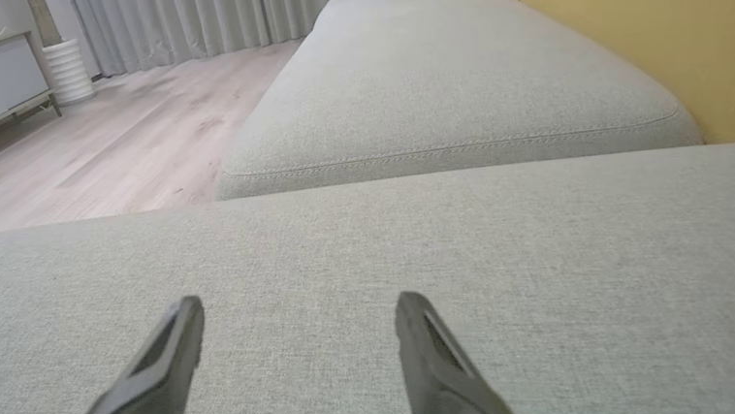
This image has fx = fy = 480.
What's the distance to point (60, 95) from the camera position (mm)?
2820mm
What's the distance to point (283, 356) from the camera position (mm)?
212mm
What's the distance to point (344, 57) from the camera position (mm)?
864mm
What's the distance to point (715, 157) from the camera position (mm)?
366mm
